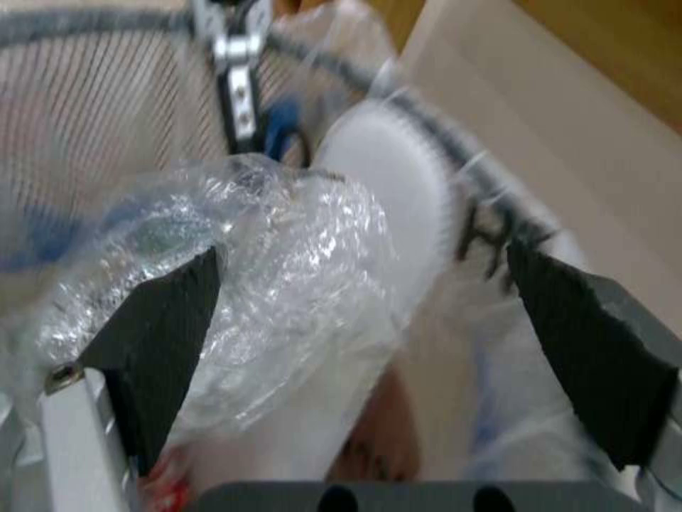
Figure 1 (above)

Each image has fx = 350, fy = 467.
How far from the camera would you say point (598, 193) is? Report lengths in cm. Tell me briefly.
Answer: Point (598, 193) sits about 108.0cm away.
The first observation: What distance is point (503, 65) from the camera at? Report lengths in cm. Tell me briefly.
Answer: It's about 129.8cm away.
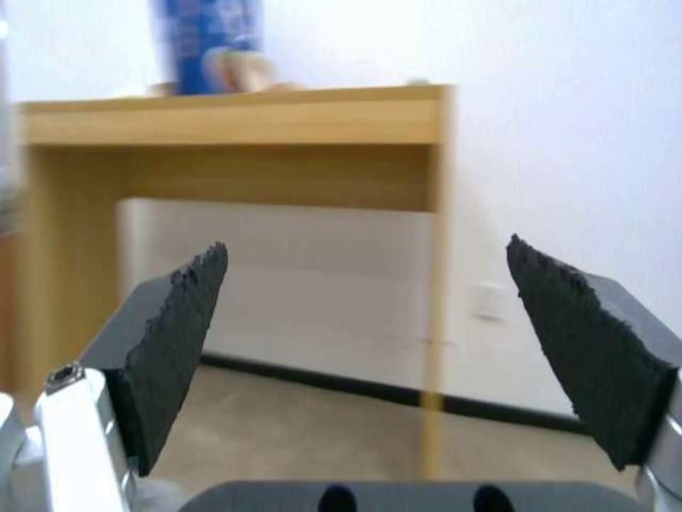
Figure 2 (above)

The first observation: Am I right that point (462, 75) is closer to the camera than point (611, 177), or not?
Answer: No
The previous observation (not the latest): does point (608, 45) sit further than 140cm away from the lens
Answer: No
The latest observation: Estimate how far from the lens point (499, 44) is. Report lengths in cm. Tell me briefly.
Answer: Roughly 117.7cm.
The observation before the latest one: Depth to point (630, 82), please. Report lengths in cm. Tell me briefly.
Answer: Point (630, 82) sits about 100.2cm away.
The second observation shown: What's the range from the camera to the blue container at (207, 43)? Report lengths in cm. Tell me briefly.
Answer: Roughly 106.7cm.
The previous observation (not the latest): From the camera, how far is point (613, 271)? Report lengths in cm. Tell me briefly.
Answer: It's about 103.7cm away.
